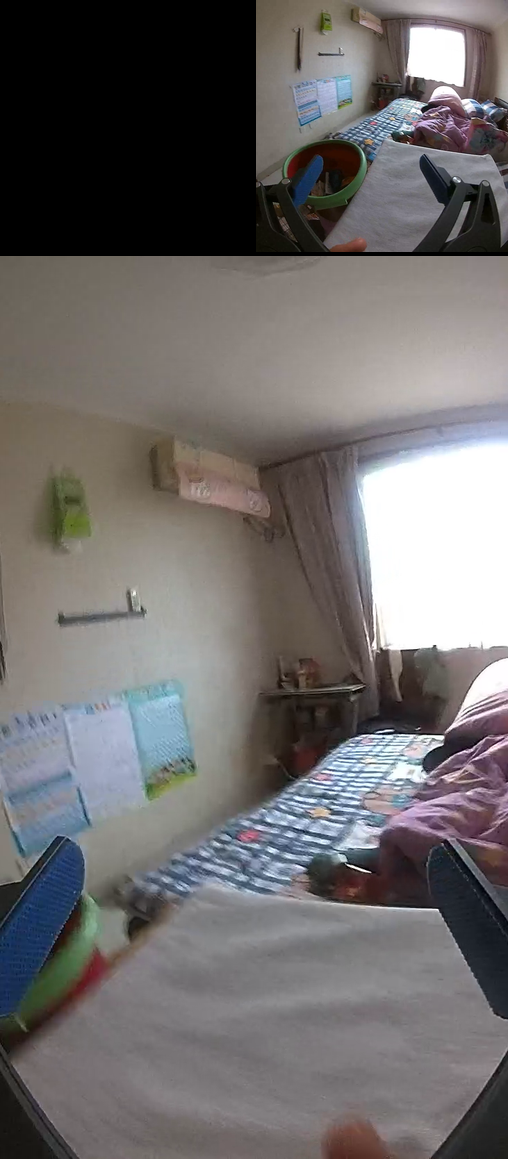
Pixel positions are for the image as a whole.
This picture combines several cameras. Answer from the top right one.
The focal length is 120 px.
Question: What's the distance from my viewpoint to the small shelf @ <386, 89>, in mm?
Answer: 2929

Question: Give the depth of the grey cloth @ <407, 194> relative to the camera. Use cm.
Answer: 27.0

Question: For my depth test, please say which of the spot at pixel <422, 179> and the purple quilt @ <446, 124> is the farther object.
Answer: purple quilt @ <446, 124>

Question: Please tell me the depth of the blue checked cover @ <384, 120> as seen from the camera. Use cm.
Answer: 142.9

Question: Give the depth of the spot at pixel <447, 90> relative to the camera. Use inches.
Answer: 66.9

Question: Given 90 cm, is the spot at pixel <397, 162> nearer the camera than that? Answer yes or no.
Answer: Yes.

